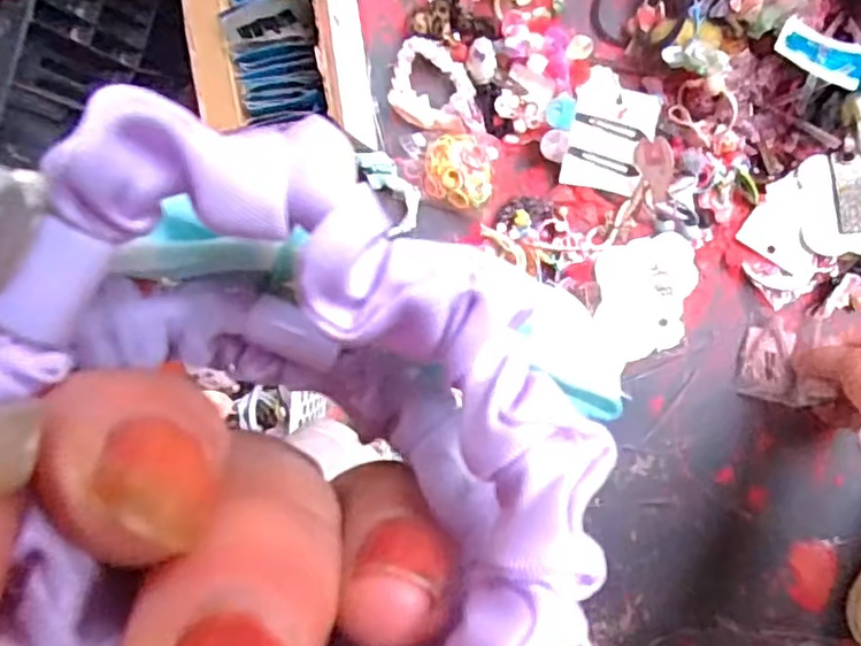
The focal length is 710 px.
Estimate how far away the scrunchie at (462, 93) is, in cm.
56.9
